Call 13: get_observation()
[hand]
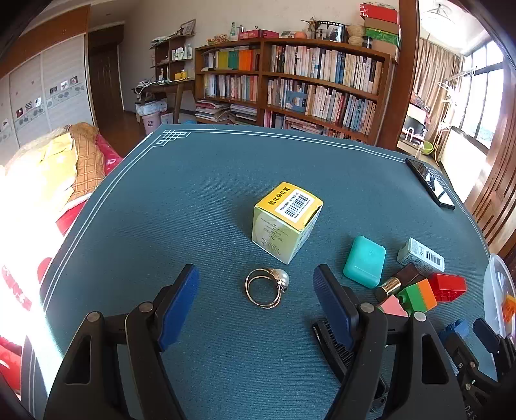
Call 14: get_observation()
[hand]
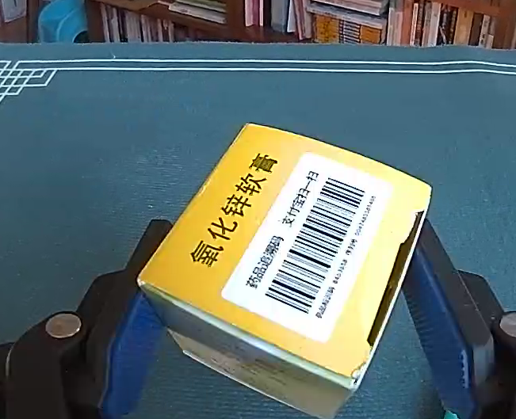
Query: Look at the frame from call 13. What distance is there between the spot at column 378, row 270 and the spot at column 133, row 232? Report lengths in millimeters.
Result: About 262 mm.
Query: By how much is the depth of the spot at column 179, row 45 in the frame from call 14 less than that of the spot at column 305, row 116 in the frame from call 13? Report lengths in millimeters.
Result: 695 mm.
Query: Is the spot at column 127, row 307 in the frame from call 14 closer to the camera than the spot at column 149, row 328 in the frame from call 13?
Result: No.
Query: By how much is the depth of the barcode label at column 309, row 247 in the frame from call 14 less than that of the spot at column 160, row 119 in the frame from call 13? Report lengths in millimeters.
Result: 2171 mm.
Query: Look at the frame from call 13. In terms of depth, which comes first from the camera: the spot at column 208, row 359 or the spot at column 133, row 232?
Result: The spot at column 208, row 359.
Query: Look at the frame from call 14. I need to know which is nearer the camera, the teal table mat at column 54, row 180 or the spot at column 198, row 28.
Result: The teal table mat at column 54, row 180.
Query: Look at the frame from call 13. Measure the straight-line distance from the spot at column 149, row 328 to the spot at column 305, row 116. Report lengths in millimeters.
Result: About 1299 mm.
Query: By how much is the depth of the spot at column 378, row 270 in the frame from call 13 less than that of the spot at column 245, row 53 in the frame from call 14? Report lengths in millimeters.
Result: 250 mm.
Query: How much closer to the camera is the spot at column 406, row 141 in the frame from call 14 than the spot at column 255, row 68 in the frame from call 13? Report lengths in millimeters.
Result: 846 mm.
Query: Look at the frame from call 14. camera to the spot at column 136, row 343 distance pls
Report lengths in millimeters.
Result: About 89 mm.
